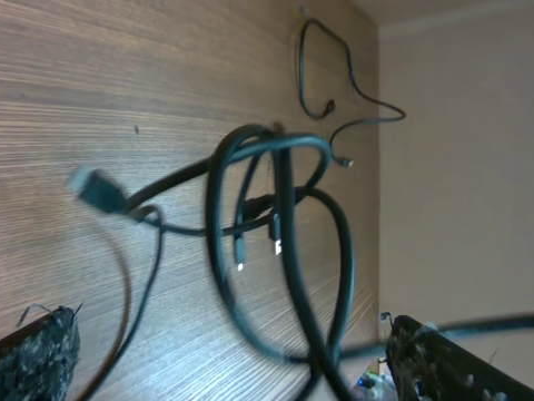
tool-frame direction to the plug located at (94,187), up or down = down
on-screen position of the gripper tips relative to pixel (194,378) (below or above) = above
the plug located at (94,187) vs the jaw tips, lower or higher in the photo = higher
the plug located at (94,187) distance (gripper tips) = 23.0 centimetres
